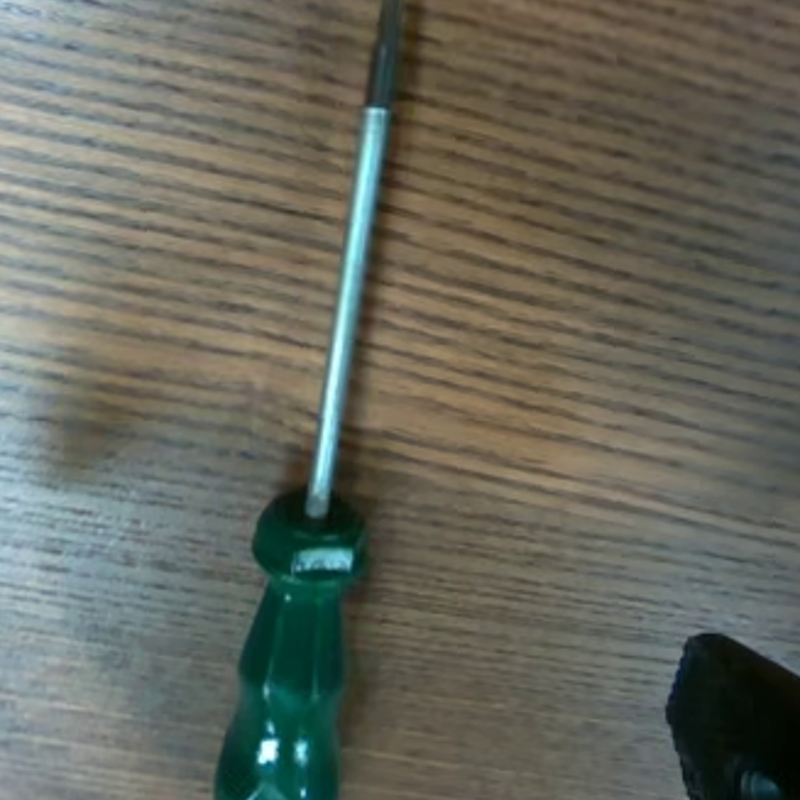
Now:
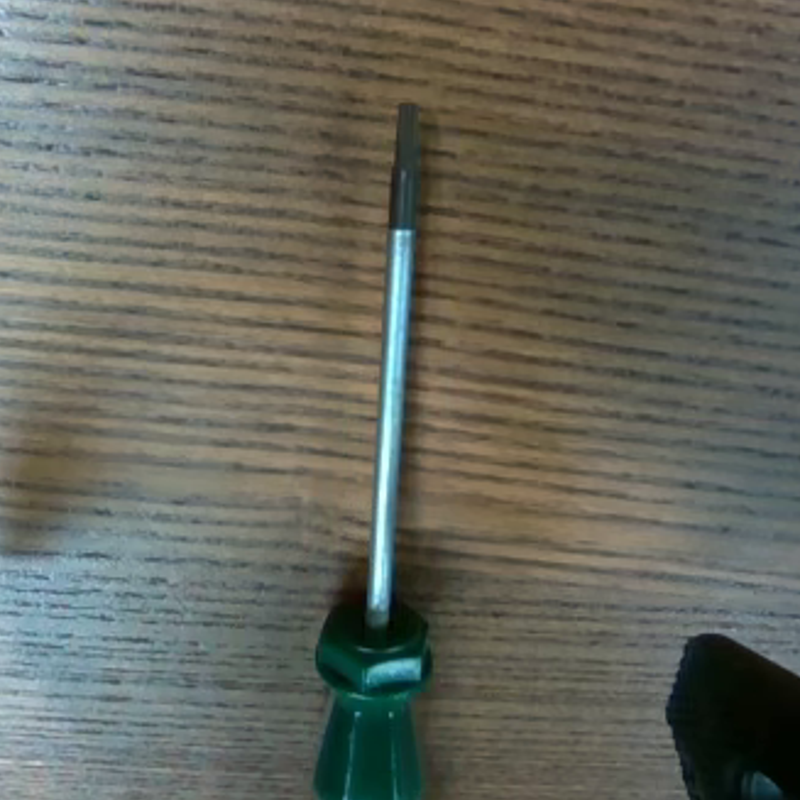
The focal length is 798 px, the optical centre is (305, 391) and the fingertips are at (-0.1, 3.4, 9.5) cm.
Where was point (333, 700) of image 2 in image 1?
[266, 586]
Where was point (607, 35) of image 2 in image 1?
out of view
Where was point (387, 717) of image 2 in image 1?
[315, 603]
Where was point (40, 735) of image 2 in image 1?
out of view
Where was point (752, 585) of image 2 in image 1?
[691, 522]
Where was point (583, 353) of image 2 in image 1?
[548, 264]
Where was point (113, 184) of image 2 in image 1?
[93, 36]
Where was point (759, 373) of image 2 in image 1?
[722, 305]
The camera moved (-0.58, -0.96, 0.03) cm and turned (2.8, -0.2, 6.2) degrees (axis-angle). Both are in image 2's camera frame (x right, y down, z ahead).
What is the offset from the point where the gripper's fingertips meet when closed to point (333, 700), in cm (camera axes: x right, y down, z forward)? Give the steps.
Match in image 1: (266, 586)
Lens distortion: small
Corrected for the turn = (266, 586) rotated by (-2.8, 0.2, -6.2) degrees = (292, 631)
Parallax in y = 631 − 700 = -69 px
Pixels from centre = 631 − 391 = 240 px
Depth = (focal length × move down − pixels from centre × move ahead) ÷ parallax = (798 × (-0.96) − 240 × 0.03) ÷ (-69) = (-766.08 − 7.2) ÷ (-69) = -773.28 ÷ (-69) = 11.2 cm
Right of the camera = (x − centre x) × depth ÷ focal length = (333 − 305) × 11.2 ÷ 798 = 0.4 cm
Down from the camera = (y − centre y) × depth ÷ focal length = (700 − 391) × 11.2 ÷ 798 = 4.3 cm
Offset = (right, down, depth) − fingertips = (0.4, 4.3, 11.2) − (-0.1, 3.4, 9.5) = (0.5, 0.9, 1.7) cm
Between the fingers? maybe
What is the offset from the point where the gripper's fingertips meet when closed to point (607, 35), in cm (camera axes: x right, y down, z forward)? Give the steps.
Match in image 1: out of view, so can't triangulate
Depth ≈ 8.8 cm
Right of the camera = (x − centre x) × depth ÷ focal length = (607 − 305) × 8.8 ÷ 798 = 3.3 cm
Down from the camera = (y − centre y) × depth ÷ focal length = (35 − 391) × 8.8 ÷ 798 = -3.9 cm
Offset = (right, down, depth) − fingertips = (3.3, -3.9, 8.8) − (-0.1, 3.4, 9.5) = (3.4, -7.3, -0.7) cm
Between the fingers? no
